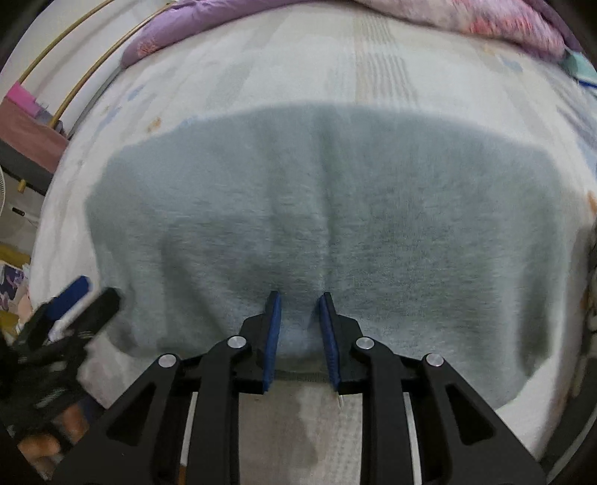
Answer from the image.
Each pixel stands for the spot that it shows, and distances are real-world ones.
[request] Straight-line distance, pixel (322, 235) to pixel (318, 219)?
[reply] approximately 9 millimeters
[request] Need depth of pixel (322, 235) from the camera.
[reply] approximately 128 millimeters
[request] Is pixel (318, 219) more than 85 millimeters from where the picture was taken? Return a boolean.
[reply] true
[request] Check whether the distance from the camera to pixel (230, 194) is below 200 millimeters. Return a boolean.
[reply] true
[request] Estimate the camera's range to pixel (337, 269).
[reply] approximately 125 millimeters
